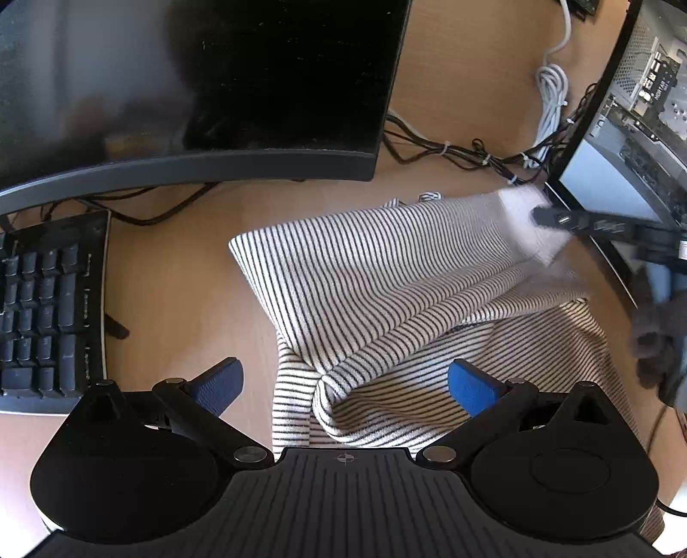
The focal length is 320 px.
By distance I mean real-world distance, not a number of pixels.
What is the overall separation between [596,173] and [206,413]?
1.650ft

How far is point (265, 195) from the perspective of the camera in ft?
0.93

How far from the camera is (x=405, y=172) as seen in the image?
13.88 inches

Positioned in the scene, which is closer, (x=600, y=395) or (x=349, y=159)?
(x=600, y=395)

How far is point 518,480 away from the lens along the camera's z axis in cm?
4.5

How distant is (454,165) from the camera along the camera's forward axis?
0.39m

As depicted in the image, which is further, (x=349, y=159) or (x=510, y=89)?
(x=510, y=89)

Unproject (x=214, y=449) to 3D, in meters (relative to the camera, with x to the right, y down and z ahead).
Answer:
(-0.030, 0.038, 0.062)

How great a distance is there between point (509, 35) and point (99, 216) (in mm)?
477

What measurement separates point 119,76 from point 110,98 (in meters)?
0.01

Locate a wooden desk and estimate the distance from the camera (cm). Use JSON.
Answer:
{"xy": [180, 291], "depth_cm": 20.3}

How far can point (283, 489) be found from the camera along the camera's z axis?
0.05 meters

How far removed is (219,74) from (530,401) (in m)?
0.17

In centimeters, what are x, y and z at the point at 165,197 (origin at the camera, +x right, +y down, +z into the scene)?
(-16.5, -7.8, 25.2)

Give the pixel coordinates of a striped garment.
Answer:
(386, 301)

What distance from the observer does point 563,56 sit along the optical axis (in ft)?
0.97

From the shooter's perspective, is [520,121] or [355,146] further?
[520,121]

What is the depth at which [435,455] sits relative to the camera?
0.06 metres

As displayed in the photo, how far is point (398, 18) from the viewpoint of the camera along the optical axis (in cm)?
11.0
